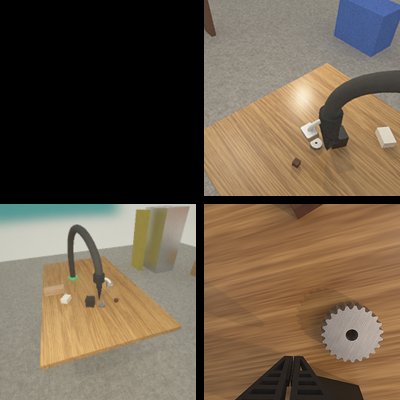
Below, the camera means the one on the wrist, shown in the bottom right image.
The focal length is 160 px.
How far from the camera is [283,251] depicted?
0.13 m

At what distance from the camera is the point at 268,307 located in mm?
138

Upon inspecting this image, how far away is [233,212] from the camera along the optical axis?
0.12 meters

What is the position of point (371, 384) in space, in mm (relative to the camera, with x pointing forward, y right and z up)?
(145, 62, -75)

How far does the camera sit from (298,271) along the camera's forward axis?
0.425ft

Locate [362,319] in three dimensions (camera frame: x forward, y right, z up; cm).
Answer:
(11.7, 4.4, -1.2)

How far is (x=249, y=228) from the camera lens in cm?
12.6

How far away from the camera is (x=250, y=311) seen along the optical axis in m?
0.14

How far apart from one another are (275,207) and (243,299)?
0.254ft

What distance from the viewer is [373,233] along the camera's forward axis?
119 mm

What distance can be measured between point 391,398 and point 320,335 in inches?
3.48

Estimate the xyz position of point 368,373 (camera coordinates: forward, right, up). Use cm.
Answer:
(14.3, 5.9, -6.3)

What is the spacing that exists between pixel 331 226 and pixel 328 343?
3.47 inches

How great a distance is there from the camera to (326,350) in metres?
0.14

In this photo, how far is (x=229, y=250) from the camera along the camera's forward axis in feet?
0.43
